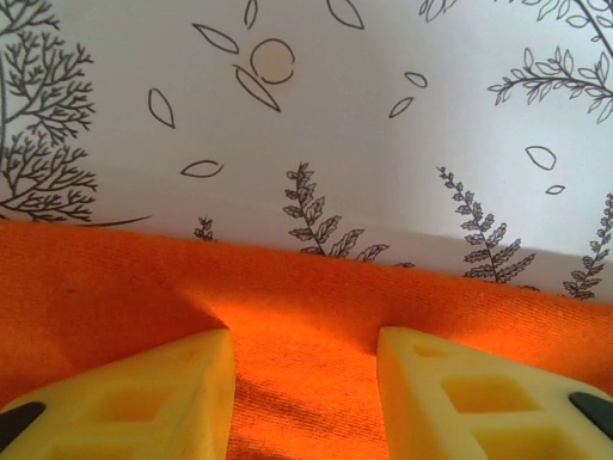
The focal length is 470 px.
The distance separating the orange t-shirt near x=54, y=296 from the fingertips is 5 centimetres.
